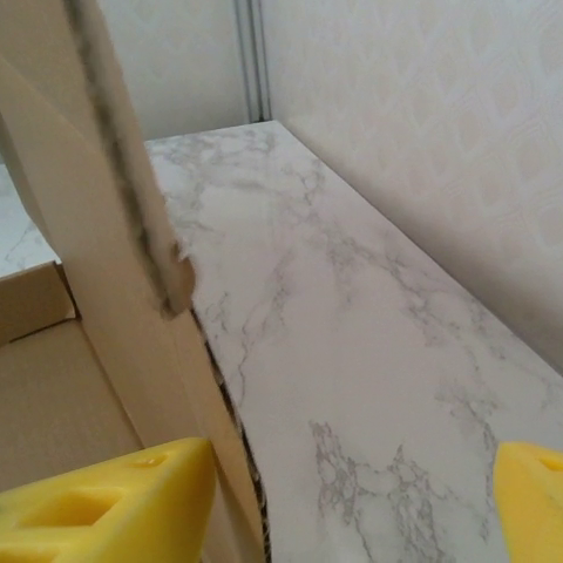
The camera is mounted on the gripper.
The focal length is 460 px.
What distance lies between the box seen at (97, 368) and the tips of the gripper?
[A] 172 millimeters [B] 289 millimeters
B
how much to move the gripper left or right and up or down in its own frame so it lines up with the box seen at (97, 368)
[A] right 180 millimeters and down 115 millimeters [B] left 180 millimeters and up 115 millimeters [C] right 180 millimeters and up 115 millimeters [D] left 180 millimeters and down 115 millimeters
D
